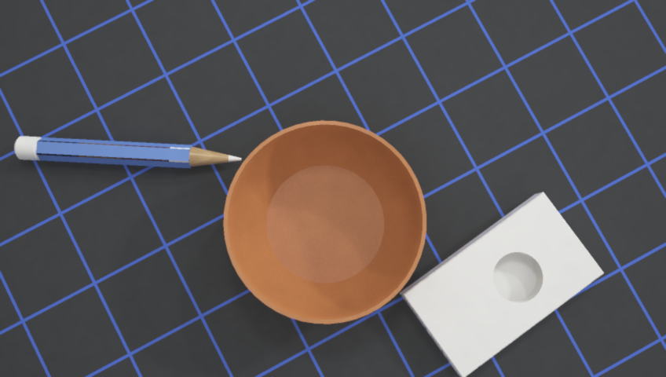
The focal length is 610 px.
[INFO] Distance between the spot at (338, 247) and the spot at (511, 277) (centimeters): 7.8
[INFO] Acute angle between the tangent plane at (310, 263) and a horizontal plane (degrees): 0
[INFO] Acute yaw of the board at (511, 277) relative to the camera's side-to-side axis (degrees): 36
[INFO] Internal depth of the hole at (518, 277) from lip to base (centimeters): 0.8
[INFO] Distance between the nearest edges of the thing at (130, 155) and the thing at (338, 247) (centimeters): 1.4
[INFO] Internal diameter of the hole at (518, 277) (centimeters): 2.2
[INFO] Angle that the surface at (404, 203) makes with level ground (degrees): 63
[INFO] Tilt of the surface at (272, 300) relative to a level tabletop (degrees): 81
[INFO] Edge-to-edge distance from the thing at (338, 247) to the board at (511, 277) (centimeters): 1.0
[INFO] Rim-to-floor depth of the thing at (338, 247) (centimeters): 3.0
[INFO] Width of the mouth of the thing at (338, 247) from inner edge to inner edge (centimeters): 7.8
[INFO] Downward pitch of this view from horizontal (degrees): 84
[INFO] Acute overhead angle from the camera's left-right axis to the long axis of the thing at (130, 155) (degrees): 3
